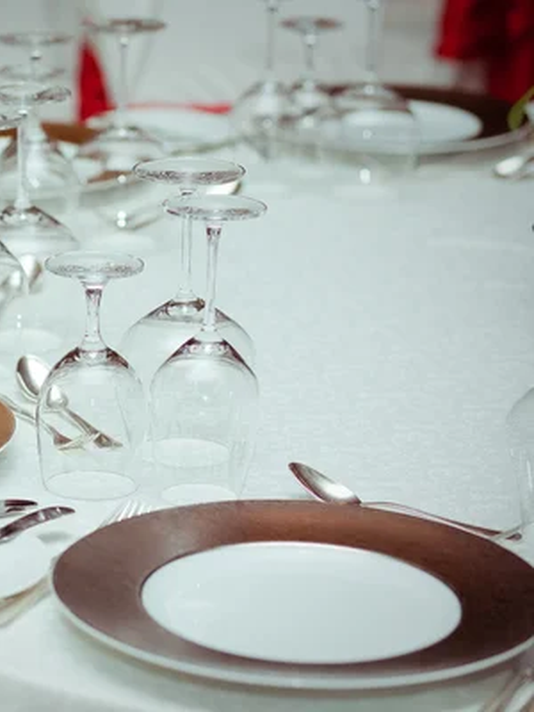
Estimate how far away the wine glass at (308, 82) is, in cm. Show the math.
Edges: (311, 15), (311, 111)
Actual span ≈ 11.2 cm
Span in the image = 111 − 15 = 96 px
Focal length ≈ 2340 px
Distance from the camera = focal length × actual span ÷ span in the image = 2340 × 11.2 ÷ 96 = 273.0 cm
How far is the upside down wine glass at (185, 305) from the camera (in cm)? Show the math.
Edges: (138, 165), (148, 383)
Actual span ≈ 17.1 cm
Span in the image = √((148 − 138)² + (383 − 165)²) = 218 px
Distance from the camera = focal length × actual span ÷ span in the image = 2340 × 17.1 ÷ 218 = 183.6 cm
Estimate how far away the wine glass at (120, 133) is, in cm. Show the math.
Edges: (124, 18), (122, 173)
Actual span ≈ 16.8 cm
Span in the image = √((124 − 122)² + (173 − 18)²) = 155 px
Distance from the camera = focal length × actual span ÷ span in the image = 2340 × 16.8 ÷ 155 = 253.6 cm
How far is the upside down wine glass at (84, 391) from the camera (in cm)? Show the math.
Edges: (92, 252), (90, 501)
Actual span ≈ 18.5 cm
Span in the image = √((92 − 90)² + (501 − 252)²) = 249 px
Distance from the camera = focal length × actual span ÷ span in the image = 2340 × 18.5 ÷ 249 = 173.9 cm
